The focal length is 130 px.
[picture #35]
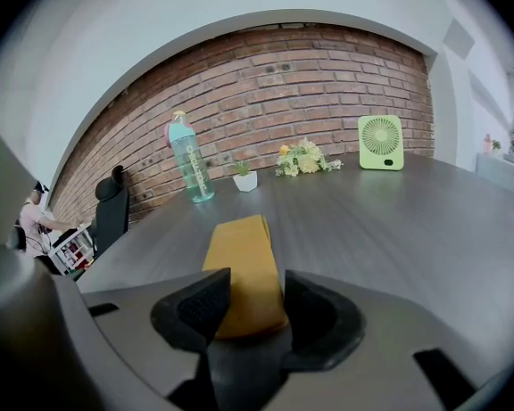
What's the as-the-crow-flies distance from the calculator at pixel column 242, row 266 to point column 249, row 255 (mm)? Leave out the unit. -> 13
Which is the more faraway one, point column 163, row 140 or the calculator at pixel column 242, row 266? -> point column 163, row 140
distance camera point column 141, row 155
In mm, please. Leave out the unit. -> 622
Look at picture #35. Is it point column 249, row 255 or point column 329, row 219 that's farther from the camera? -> point column 329, row 219
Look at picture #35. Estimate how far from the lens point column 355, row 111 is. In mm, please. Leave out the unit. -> 483
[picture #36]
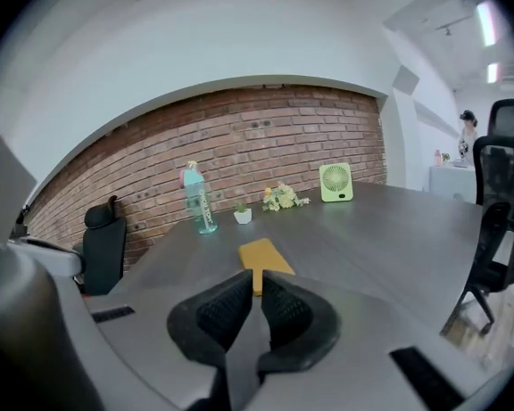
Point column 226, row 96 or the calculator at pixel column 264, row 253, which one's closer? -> calculator at pixel column 264, row 253
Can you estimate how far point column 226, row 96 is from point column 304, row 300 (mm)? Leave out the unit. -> 920
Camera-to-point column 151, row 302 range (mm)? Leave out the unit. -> 192
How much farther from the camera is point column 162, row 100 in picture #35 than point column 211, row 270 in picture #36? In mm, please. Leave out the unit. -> 216
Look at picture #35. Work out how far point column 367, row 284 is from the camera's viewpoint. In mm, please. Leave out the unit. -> 86
